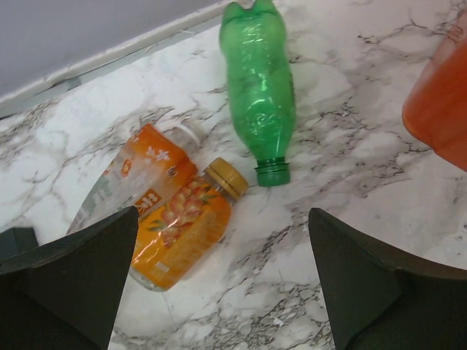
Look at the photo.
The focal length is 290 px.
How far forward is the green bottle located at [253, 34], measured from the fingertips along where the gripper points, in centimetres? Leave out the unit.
15.8
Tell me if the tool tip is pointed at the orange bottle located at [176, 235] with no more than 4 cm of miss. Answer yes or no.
no
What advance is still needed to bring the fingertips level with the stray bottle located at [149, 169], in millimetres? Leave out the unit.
77
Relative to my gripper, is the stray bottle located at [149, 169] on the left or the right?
left
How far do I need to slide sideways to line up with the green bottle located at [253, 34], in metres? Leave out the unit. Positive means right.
+0.021
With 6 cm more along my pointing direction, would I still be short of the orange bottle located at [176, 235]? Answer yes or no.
no
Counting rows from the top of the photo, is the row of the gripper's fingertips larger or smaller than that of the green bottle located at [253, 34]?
larger
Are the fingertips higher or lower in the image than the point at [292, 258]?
higher
